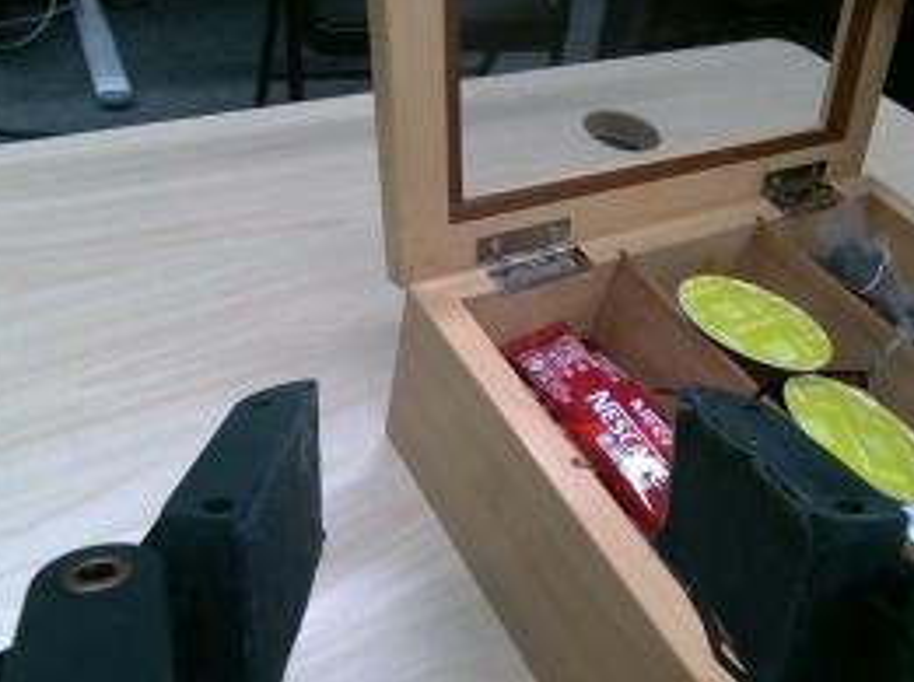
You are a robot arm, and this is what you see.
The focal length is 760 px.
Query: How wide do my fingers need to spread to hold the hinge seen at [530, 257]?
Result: About 2 cm
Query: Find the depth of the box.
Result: About 29 cm
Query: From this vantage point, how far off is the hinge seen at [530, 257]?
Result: About 26 cm
